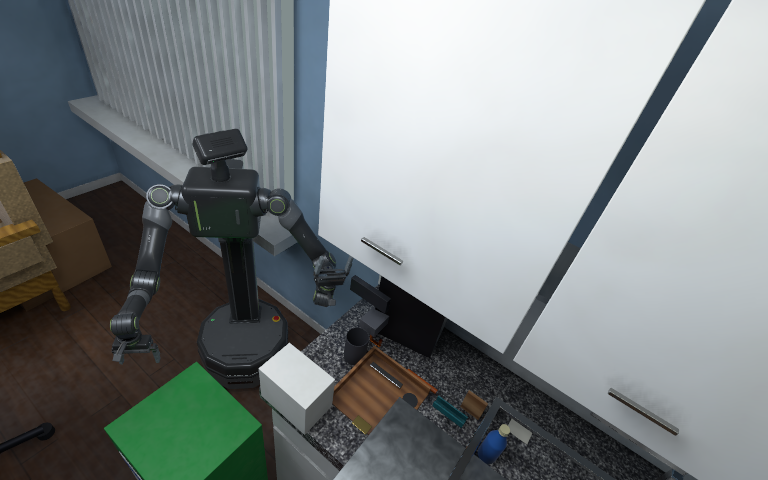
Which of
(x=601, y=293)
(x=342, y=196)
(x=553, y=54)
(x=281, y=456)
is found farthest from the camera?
(x=281, y=456)

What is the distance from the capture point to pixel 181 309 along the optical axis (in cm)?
278.9

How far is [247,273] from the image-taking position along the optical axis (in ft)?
7.264

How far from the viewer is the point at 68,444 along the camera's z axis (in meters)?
2.067

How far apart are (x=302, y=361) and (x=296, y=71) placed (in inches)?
49.74

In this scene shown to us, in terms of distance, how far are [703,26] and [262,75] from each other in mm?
1613

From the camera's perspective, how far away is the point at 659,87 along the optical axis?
106.4 centimetres

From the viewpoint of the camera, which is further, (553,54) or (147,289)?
(147,289)

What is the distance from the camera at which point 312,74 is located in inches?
69.91

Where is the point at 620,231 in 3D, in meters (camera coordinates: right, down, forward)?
(0.373, -0.013, 0.637)

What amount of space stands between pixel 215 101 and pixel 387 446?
1.925m

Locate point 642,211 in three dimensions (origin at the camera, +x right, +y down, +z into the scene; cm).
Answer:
(38.7, -4.3, 60.4)

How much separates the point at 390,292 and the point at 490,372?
0.556 meters

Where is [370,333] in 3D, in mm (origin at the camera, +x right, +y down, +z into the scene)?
(-54, 377, 1628)

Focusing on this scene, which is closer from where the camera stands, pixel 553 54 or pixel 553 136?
pixel 553 54

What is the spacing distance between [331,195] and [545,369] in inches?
25.05

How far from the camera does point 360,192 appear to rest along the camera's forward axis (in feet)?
3.128

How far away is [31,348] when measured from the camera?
2425 mm

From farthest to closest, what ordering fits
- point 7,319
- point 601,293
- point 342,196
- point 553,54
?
point 7,319
point 342,196
point 601,293
point 553,54

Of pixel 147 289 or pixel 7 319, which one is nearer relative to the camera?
pixel 147 289

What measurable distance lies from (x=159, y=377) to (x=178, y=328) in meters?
0.358

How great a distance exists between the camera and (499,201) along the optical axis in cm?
74.2

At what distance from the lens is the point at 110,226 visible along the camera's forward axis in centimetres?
330.5
